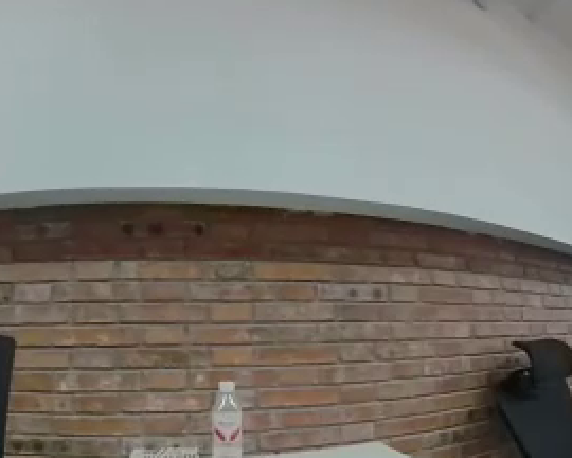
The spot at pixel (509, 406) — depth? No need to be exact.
The camera is 86 centimetres from the spot at pixel (509, 406).

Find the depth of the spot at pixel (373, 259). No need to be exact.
101 centimetres.

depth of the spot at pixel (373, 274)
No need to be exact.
It's roughly 100 centimetres from the lens.

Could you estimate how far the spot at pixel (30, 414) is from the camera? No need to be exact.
I'd estimate 56 centimetres.

